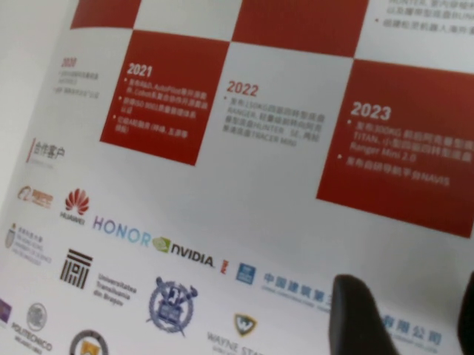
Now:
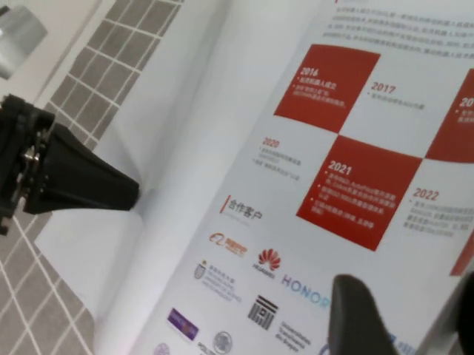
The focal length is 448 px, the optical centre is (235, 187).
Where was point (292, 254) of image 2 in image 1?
[102, 189]
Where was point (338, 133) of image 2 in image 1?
[132, 28]
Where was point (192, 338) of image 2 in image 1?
[6, 320]
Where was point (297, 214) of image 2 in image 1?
[101, 139]
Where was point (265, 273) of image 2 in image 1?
[74, 220]
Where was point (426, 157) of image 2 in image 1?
[233, 39]
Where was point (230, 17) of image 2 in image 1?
out of view
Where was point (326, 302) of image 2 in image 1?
[148, 237]
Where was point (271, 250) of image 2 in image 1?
[78, 190]
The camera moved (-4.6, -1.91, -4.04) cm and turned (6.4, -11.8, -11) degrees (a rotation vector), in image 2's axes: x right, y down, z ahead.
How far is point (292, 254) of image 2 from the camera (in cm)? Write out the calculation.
Same point in image 1: (102, 189)
Lens distortion: small
With the camera's turn undone = (102, 189) rotated by (-6.4, 11.8, 11) degrees = (194, 222)
Parallax in x = 194 - 292 = -98 px
Pixels from centre = 194 - 235 = -41 px
Depth = (focal length × move right - pixels from centre × move ahead) / parallax = (448 × (-4.6) - (-41) × (-4.04)) / (-98) = (-2060.8 - 165.64) / (-98) = -2226.44 / (-98) = 22.7 cm
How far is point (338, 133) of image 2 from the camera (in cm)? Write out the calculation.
Same point in image 1: (132, 28)
Lens distortion: small
With the camera's turn undone = (132, 28) rotated by (-6.4, 11.8, 11) degrees = (253, 78)
Parallax in x = 253 - 338 = -85 px
Pixels from centre = 253 - 235 = 18 px
Depth = (focal length × move right - pixels from centre × move ahead) / parallax = (448 × (-4.6) - 18 × (-4.04)) / (-85) = (-2060.8 - (-72.72)) / (-85) = -1988.08 / (-85) = 23.4 cm
